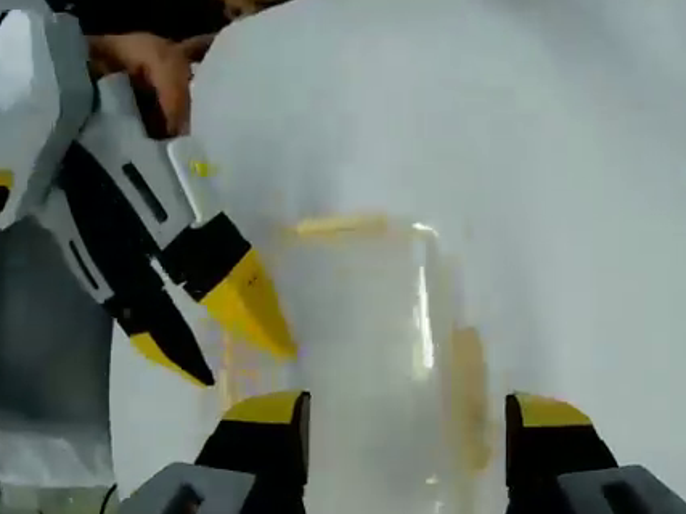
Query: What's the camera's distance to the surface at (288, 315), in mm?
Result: 244 millimetres.
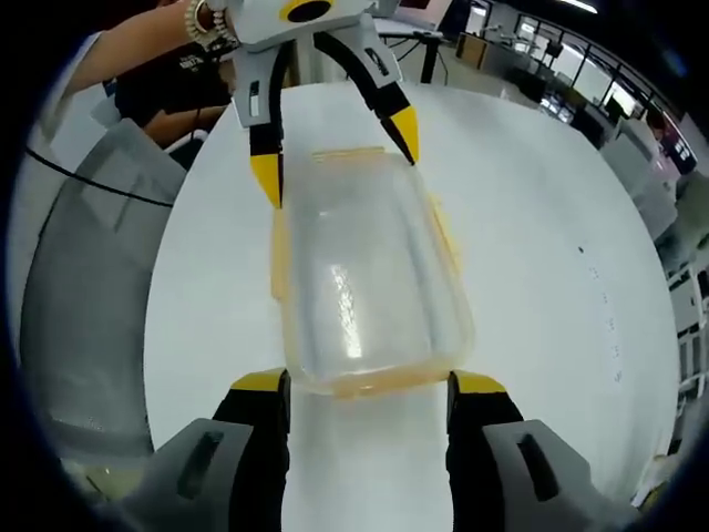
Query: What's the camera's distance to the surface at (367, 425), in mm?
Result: 159 millimetres.
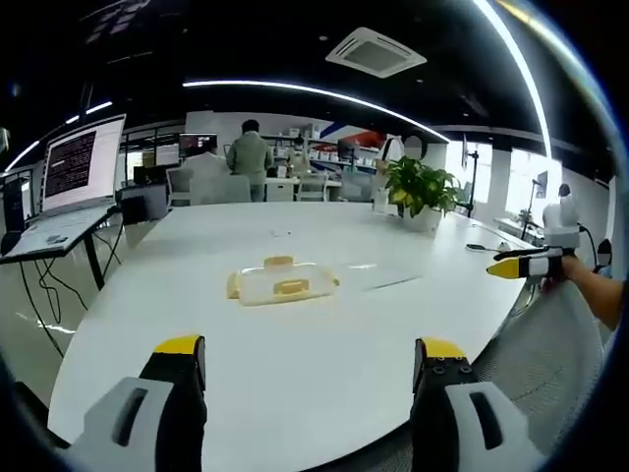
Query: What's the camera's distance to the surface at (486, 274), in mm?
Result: 463 millimetres.
